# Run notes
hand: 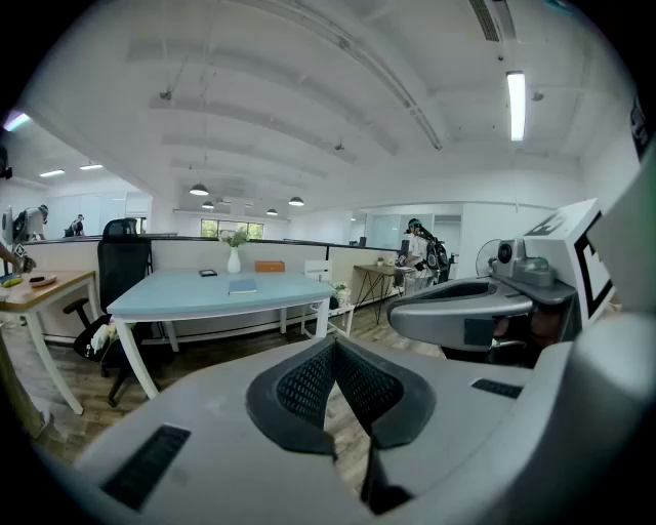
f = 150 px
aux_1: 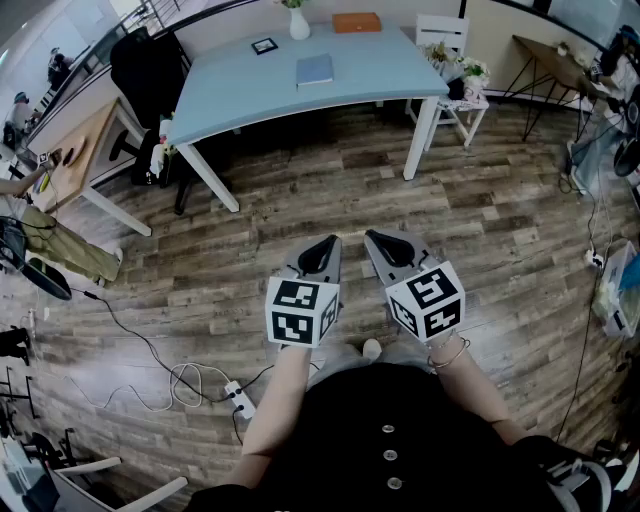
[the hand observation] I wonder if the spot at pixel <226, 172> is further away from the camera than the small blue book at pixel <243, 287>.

yep

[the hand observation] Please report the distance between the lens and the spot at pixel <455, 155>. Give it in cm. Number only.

231

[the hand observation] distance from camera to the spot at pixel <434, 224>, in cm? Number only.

428

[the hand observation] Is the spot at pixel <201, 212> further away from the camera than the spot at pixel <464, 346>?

yep

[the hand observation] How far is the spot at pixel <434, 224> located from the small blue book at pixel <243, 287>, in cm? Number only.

527

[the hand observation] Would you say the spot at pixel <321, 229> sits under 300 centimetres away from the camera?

nope

